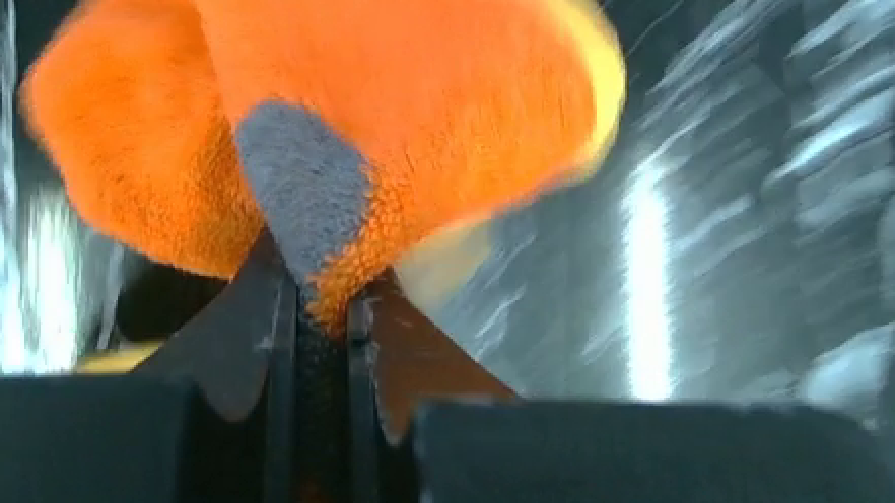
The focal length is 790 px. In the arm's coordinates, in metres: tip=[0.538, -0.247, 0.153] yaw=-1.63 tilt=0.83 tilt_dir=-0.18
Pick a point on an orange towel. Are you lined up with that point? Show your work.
Orange towel: at (455, 57)
Spot straight below the gripper: (285, 185)
Error right in the image ≈ 0.019 m
Error up in the image ≈ 0.035 m
Image right, in the arm's axes = (cos(yaw), sin(yaw)) = (cos(-1.63), sin(-1.63)) = (-0.059, -0.998)
Image up, in the arm's axes = (-sin(yaw), cos(yaw)) = (0.998, -0.059)
Move = error right · image right + error up · image up = 0.019 · (-0.059, -0.998) + 0.035 · (0.998, -0.059) = (0.034, -0.021) m
Target = tip + move = (0.538, -0.247) + (0.034, -0.021) = (0.572, -0.268) m
Length of the move = √(0.034² + (-0.021)²) = 0.040 m
Lined up (within 0.02 m)? 0.040 ≥ 0.02, so no
